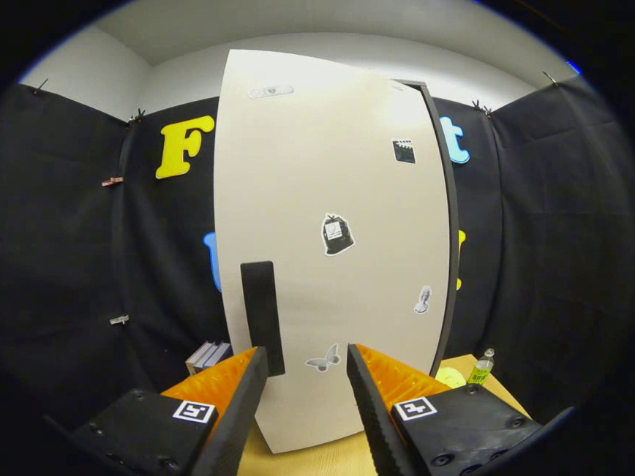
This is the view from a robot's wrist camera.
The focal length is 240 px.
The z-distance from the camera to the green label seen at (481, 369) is forty-eight centimetres.
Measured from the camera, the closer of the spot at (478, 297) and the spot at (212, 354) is the spot at (212, 354).
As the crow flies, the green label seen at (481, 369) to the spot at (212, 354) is seventy-eight centimetres.
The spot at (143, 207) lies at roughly seventy-six centimetres from the camera.
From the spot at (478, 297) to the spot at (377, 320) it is ninety-three centimetres.
